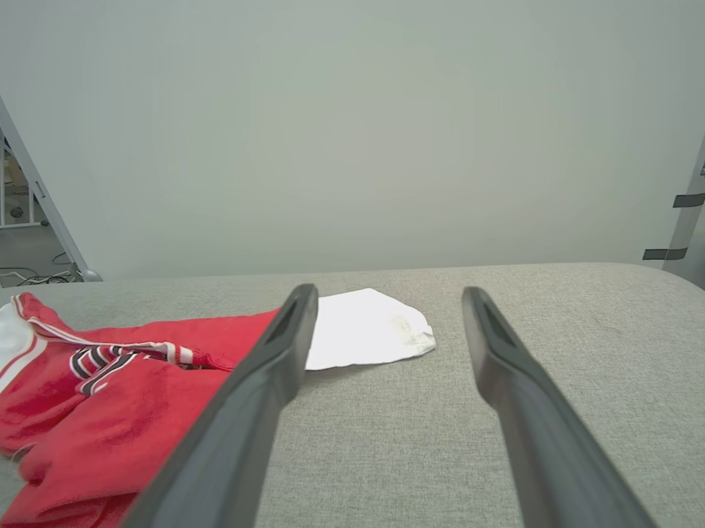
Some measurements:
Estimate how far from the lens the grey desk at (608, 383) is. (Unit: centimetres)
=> Depth: 26.1 cm.
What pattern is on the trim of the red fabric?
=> black and white stripes
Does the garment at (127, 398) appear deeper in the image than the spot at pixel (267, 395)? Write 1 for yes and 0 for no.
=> 1
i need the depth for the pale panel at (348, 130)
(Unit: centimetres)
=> Somewhere near 57.6 cm.
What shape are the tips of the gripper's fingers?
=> narrow and rounded
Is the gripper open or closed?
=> open
